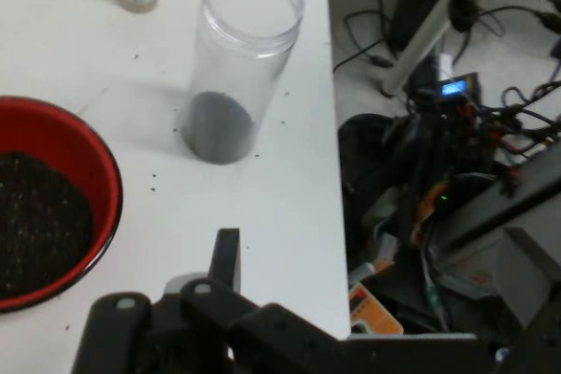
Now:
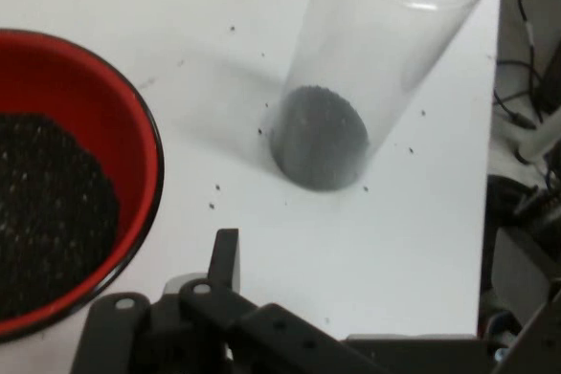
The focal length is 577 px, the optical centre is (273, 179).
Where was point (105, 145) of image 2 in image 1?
[70, 163]
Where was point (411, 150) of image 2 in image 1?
[283, 122]
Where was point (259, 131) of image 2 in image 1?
[175, 130]
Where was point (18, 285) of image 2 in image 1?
[42, 267]
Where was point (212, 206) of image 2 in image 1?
[153, 189]
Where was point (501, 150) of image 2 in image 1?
[368, 90]
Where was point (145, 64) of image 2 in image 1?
[78, 95]
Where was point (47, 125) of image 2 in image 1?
[22, 156]
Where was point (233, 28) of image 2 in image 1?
[137, 56]
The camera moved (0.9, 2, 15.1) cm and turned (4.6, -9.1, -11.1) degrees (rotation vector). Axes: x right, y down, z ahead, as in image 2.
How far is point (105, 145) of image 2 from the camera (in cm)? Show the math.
In image 1: (70, 163)
Lens distortion: small
Without the rotation = (70, 163) rotated by (-4.6, 9.1, 11.1) degrees = (170, 180)
Shift in x = 170 − 105 = 65 px
Pixels from centre = 170 − 273 = -103 px
Depth = (focal length × move right − pixels from centre × move ahead) ÷ shift = (577 × 0.9 − (-103) × 15.1) ÷ 65 = (519.3 − (-1555.3)) ÷ 65 = 2074.6 ÷ 65 = 31.9 cm
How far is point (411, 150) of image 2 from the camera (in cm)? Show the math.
In image 1: (283, 122)
Lens distortion: small
Without the rotation = (283, 122) rotated by (-4.6, 9.1, 11.1) degrees = (381, 180)
Shift in x = 381 − 411 = -30 px
Pixels from centre = 381 − 273 = 108 px
Depth = (focal length × move right − pixels from centre × move ahead) ÷ shift = (577 × 0.9 − 108 × 15.1) ÷ (-30) = (519.3 − 1630.8) ÷ (-30) = -1111.5 ÷ (-30) = 37.0 cm
